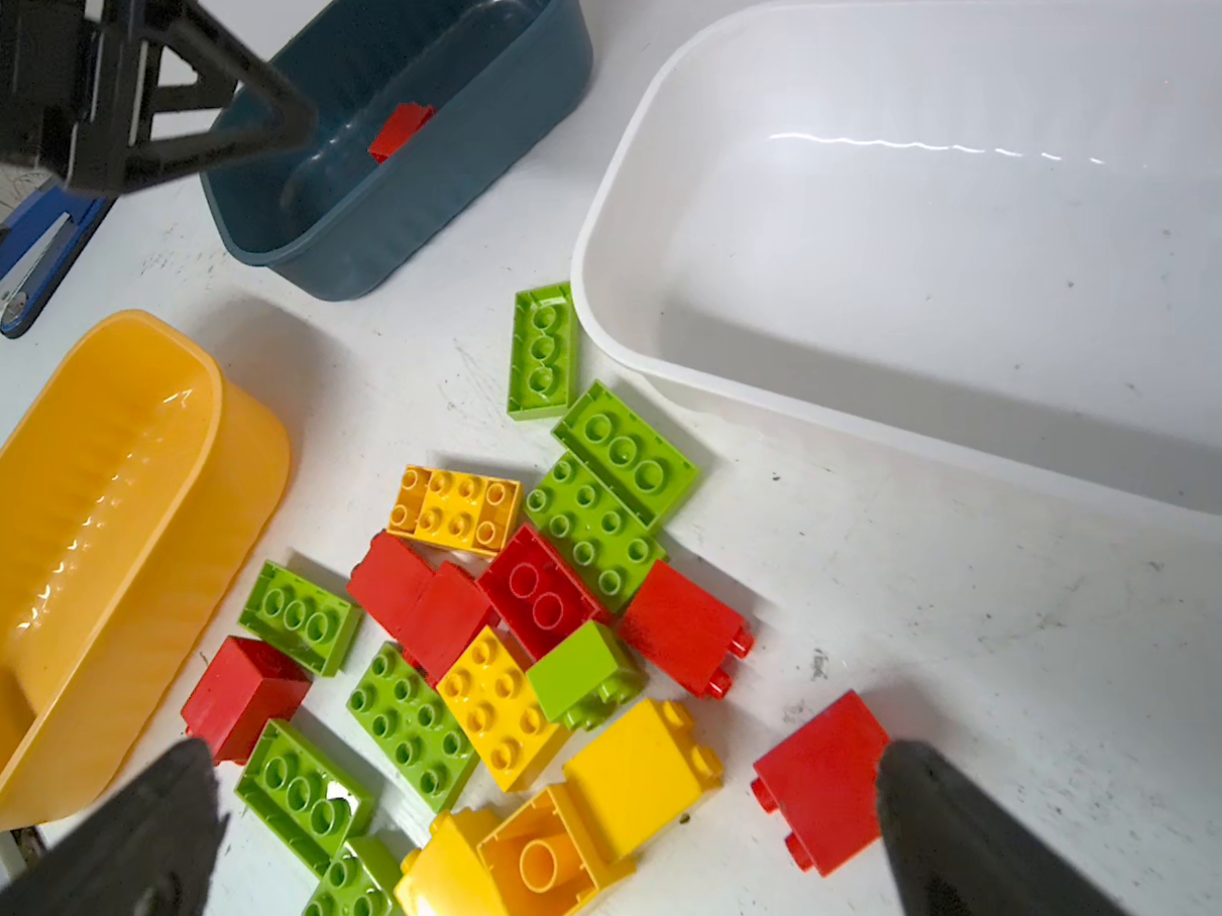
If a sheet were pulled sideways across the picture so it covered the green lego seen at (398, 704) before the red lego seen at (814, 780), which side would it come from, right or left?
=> left
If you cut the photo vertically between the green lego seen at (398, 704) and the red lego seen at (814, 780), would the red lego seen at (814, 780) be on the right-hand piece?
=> yes
